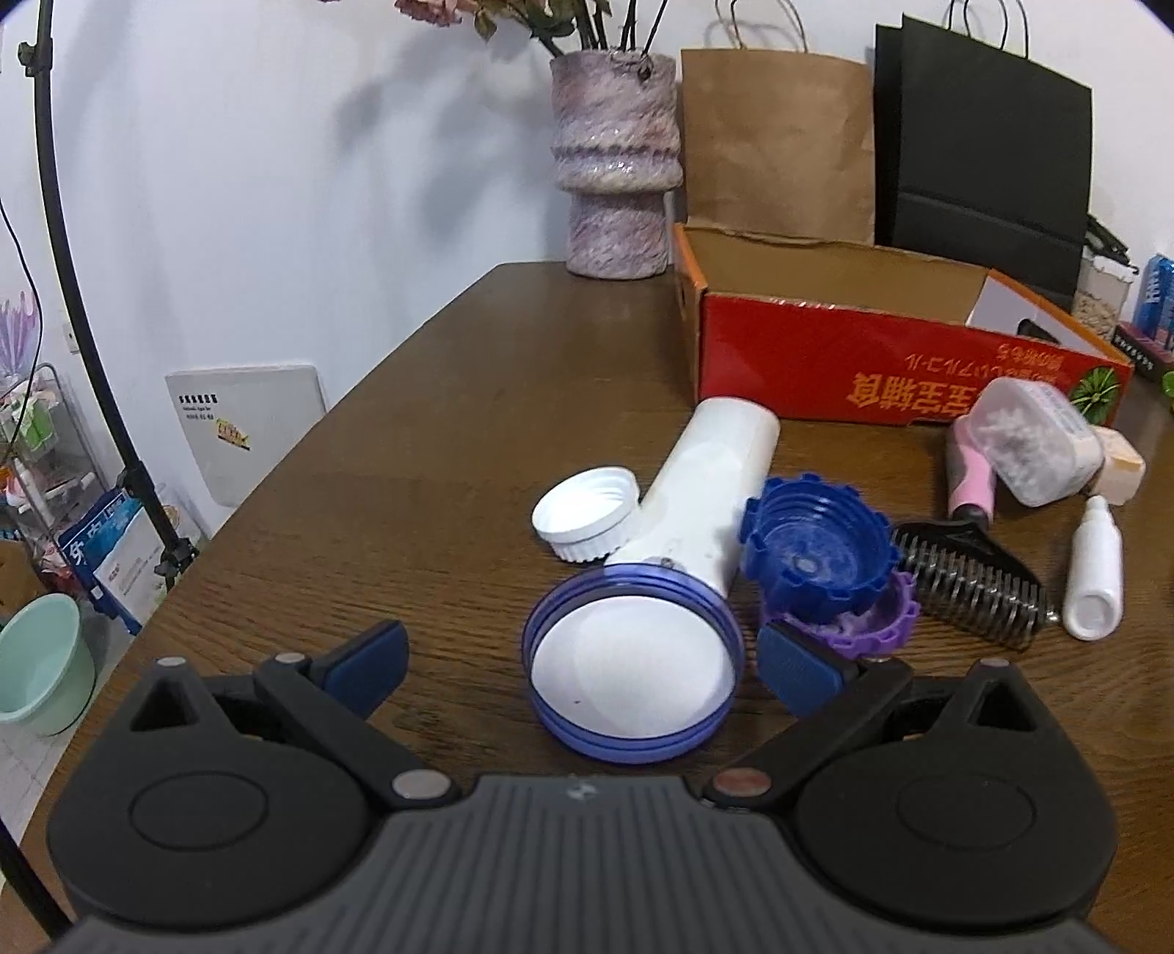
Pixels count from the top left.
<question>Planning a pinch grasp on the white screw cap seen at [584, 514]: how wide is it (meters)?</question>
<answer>It measures about 0.040 meters.</answer>
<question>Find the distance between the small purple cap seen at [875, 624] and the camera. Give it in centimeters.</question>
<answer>15.5 centimeters, roughly.</answer>
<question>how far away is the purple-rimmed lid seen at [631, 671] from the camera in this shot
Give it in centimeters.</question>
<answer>About 16.1 centimeters from the camera.</answer>
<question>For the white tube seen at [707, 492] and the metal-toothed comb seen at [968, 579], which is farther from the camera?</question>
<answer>The white tube is further.</answer>
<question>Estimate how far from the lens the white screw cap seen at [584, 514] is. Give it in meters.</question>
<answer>Close to 0.200 meters.</answer>
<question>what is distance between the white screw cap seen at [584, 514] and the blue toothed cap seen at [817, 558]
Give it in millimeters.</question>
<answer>I'd say 84 millimeters.</answer>
